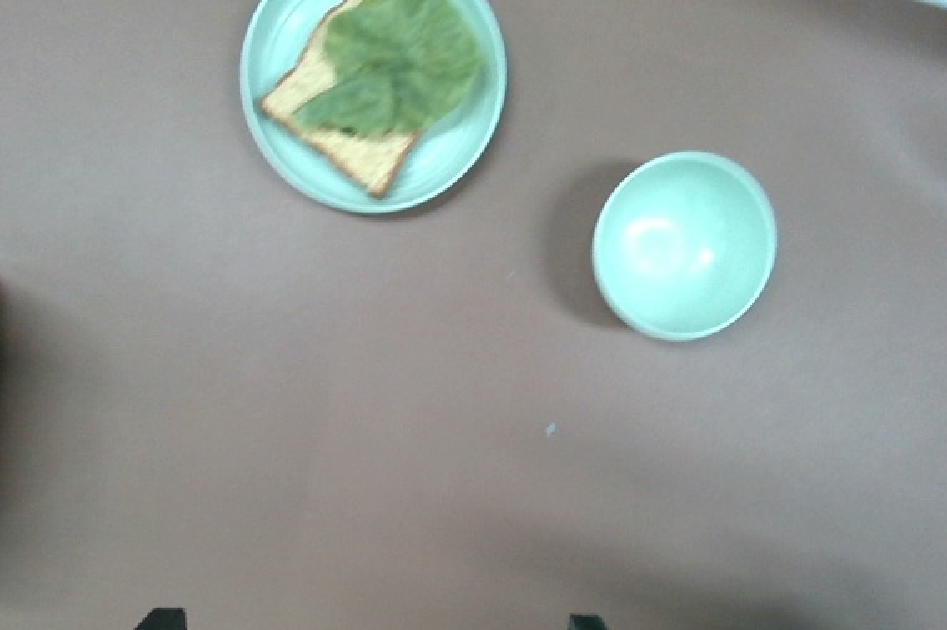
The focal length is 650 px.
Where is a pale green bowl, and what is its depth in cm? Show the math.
Position in the image: (686, 230)
Endpoints: (684, 152), (684, 339)
Apparent size = 339 - 152 = 187 px
True size ≈ 13.8 cm
Distance from the camera = focal length · true size / apparent size = 650 · 13.8 / 187 = 48.0 cm
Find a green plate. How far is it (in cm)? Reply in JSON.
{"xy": [455, 140], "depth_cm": 50.5}
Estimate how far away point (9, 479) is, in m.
0.550
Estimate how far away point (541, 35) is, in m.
0.505
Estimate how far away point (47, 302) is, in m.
0.530
